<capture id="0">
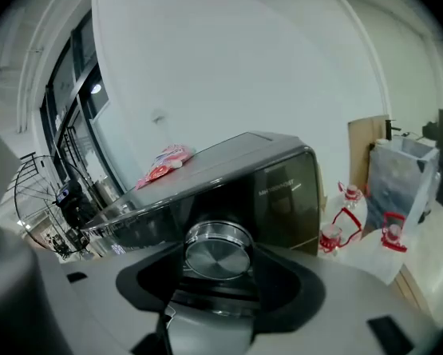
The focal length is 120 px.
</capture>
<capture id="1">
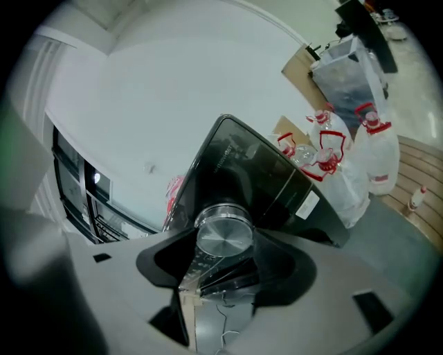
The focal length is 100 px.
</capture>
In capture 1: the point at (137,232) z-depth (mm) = 1541
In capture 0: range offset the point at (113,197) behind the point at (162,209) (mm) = 453
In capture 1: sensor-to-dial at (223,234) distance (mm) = 87
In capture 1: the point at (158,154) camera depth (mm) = 793
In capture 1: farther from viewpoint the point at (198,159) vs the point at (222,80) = point at (222,80)
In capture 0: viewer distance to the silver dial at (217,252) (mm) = 79
